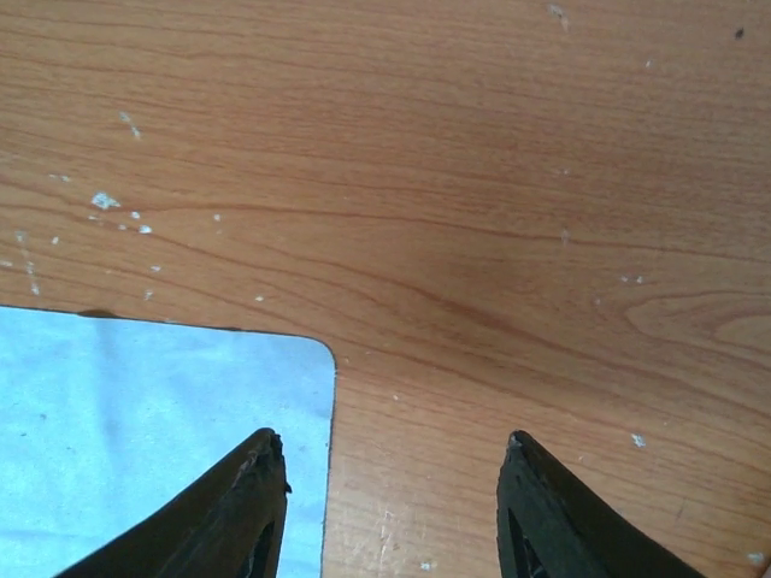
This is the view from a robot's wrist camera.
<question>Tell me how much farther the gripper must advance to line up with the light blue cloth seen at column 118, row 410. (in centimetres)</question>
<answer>4.5</answer>
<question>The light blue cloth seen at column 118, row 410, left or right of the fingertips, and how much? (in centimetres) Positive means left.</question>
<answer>8.8</answer>
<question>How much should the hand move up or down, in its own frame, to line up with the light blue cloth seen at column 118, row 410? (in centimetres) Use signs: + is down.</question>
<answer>3.2</answer>
